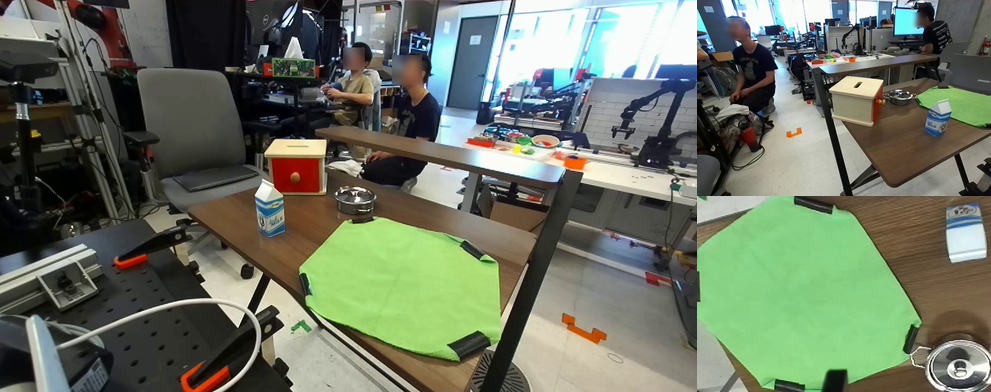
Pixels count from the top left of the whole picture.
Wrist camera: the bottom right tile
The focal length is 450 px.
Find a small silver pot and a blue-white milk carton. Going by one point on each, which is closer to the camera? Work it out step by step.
Small silver pot: at (918, 357), depth ≈ 68.5 cm
Blue-white milk carton: at (965, 232), depth ≈ 48.6 cm
Comparison: 48.6 < 68.5
Closer to the camera: blue-white milk carton
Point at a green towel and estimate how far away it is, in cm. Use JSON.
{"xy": [802, 297], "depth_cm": 64.3}
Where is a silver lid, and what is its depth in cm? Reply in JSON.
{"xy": [961, 367], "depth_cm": 66.6}
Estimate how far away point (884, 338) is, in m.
0.669
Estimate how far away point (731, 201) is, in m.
1.289
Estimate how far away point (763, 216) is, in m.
0.575
